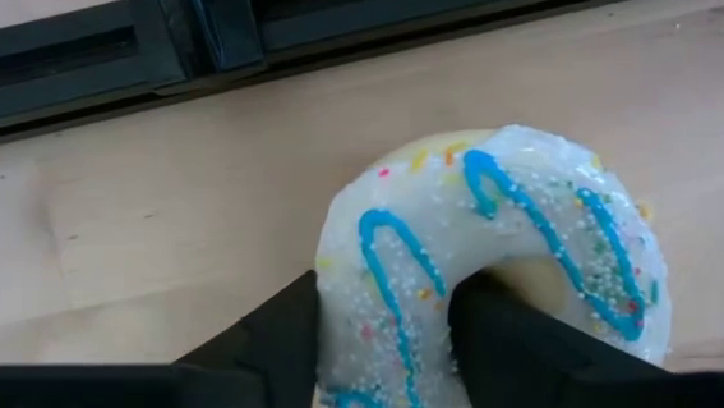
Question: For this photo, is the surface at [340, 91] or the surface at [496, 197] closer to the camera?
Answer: The surface at [496, 197], by the look of it.

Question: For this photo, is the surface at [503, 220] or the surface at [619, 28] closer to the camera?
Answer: The surface at [503, 220], by the look of it.

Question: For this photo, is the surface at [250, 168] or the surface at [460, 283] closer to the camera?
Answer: The surface at [460, 283], by the look of it.

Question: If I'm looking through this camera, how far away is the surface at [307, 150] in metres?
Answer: About 0.113 m.

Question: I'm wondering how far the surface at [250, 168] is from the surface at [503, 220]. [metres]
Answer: About 0.067 m.

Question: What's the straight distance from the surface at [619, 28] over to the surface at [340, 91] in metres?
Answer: 0.075 m or so.

